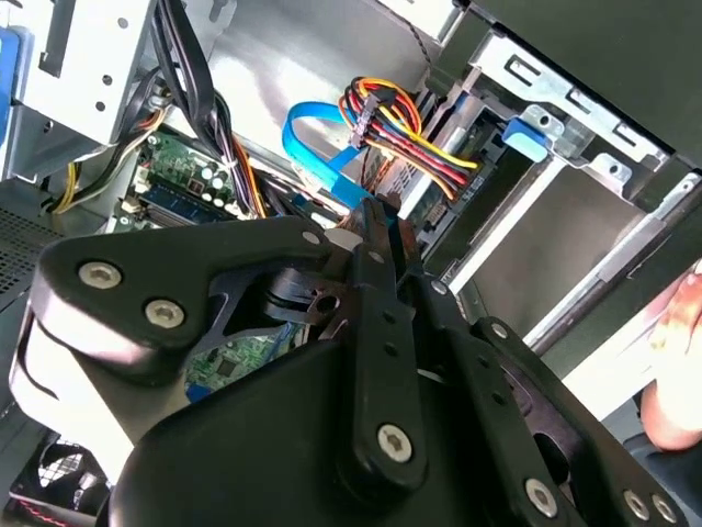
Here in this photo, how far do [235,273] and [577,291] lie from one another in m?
0.15

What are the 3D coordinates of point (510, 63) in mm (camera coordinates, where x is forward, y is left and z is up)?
(138, -52, 63)

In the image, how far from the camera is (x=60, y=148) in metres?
0.20

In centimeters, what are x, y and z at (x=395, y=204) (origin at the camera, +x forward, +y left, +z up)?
(17.4, -1.8, 2.2)

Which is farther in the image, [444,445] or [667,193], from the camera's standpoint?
[667,193]

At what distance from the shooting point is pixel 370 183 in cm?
26.0

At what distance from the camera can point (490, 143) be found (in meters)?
0.17

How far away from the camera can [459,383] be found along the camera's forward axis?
0.09 metres

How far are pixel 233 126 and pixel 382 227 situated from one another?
216 mm

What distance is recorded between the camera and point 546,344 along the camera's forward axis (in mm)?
193

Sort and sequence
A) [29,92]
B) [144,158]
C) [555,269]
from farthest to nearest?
[144,158]
[555,269]
[29,92]

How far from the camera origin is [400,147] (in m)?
0.17

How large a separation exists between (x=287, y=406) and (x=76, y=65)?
143 millimetres

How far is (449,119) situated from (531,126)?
0.137 feet

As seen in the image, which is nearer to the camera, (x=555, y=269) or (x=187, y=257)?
(x=187, y=257)

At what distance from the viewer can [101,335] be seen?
2.61 inches

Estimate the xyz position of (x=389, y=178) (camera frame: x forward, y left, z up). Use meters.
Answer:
(0.238, -0.022, 0.045)

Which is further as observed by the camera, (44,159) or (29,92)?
(44,159)

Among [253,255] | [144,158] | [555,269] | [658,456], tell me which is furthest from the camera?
[658,456]

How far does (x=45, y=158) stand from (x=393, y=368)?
188 millimetres

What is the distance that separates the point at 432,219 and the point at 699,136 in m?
0.10

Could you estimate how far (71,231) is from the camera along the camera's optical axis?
31.7 centimetres

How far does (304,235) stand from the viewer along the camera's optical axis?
117 millimetres
